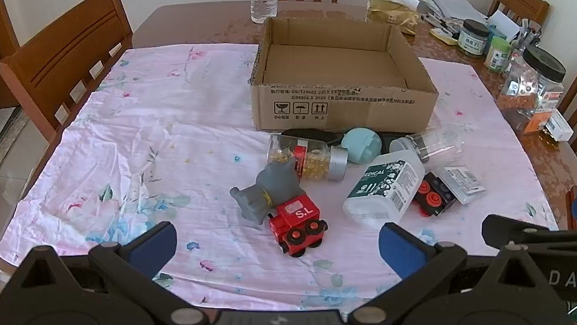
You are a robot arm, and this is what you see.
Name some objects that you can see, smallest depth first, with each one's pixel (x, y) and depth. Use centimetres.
1. white plastic bottle: [388, 186]; 28.7 cm
2. red toy truck: [297, 226]; 29.7 cm
3. gray plush toy: [277, 183]; 31.4 cm
4. black and red toy car: [433, 197]; 31.6 cm
5. clear jar with silver lid: [314, 159]; 34.2 cm
6. light blue ball: [362, 145]; 38.1 cm
7. clear jar with black lid: [533, 87]; 38.7 cm
8. cardboard box: [329, 74]; 51.1 cm
9. green lidded jar: [499, 51]; 55.4 cm

